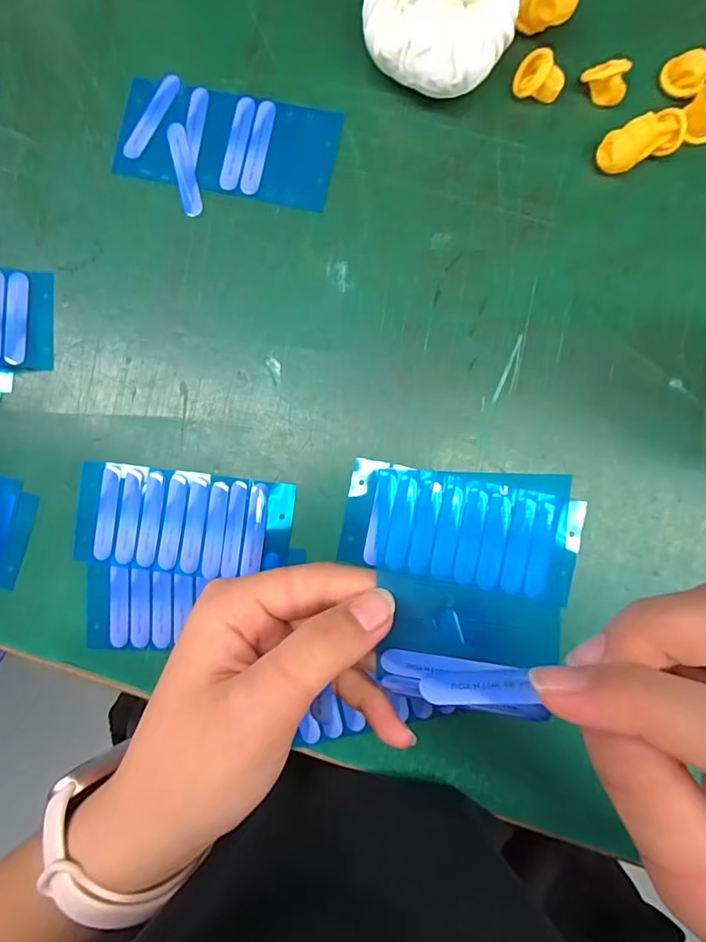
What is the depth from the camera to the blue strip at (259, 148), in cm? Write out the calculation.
Edge pixels: (269, 101), (247, 195)
Physical span across the line of sight ≈ 5.3 cm
Span in the image = sqrt((269 - 247)^2 + (195 - 101)^2) = 97 px
Focal length ≈ 490 px
Depth = focal length * physical span / span in the image = 490 * 5.3 / 97 = 26.8 cm
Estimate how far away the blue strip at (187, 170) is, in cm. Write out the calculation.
Edge pixels: (175, 122), (195, 217)
Physical span across the line of sight ≈ 5.3 cm
Span in the image = sqrt((195 - 175)^2 + (217 - 122)^2) = 97 px
Depth = focal length * physical span / span in the image = 490 * 5.3 / 97 = 26.8 cm
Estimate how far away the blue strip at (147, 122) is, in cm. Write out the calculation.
Edge pixels: (177, 76), (127, 158)
Physical span across the line of sight ≈ 5.4 cm
Span in the image = sqrt((177 - 127)^2 + (158 - 76)^2) = 96 px
Depth = focal length * physical span / span in the image = 490 * 5.4 / 96 = 27.6 cm
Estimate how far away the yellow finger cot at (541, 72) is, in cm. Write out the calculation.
Edge pixels: (542, 47), (542, 104)
Physical span across the line of sight ≈ 2.9 cm
Span in the image = 104 - 47 = 57 px
Depth = focal length * physical span / span in the image = 490 * 2.9 / 57 = 24.9 cm
